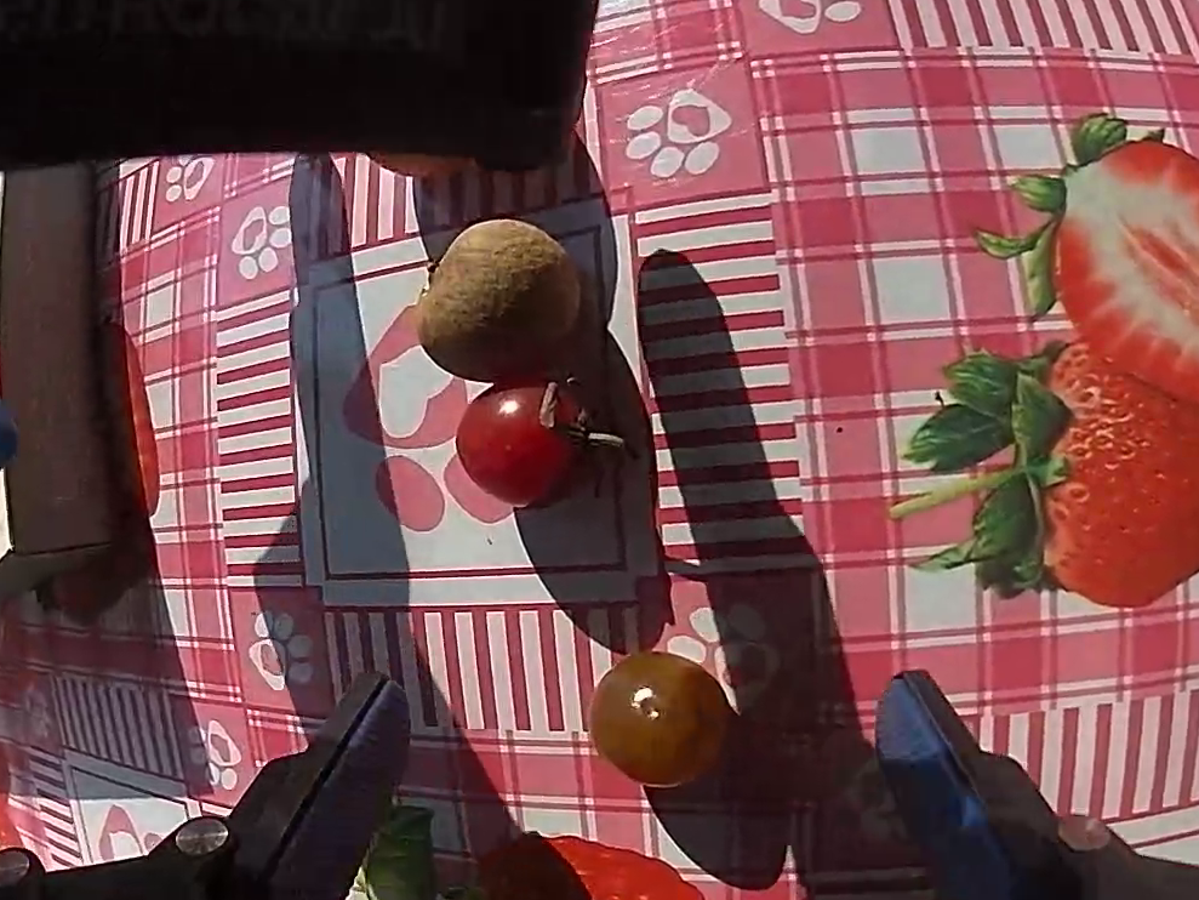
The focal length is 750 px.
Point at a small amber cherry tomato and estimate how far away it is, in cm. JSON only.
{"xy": [660, 718], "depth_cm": 11.2}
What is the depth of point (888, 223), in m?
0.119
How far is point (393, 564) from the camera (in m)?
0.143
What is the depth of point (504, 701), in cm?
13.8
